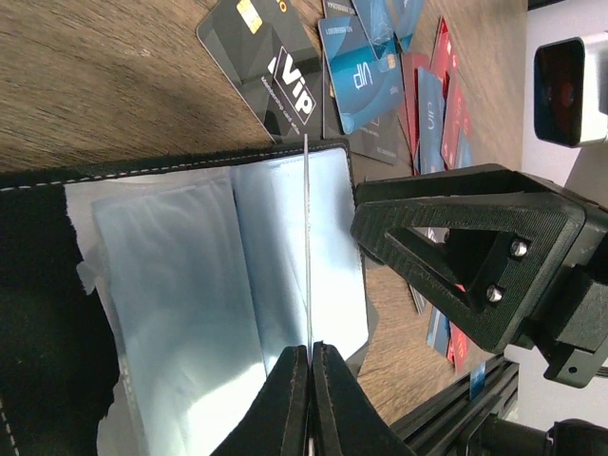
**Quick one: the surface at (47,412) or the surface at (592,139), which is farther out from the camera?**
surface at (592,139)

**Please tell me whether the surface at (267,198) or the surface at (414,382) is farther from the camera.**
surface at (414,382)

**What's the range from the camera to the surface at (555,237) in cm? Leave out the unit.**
12.9

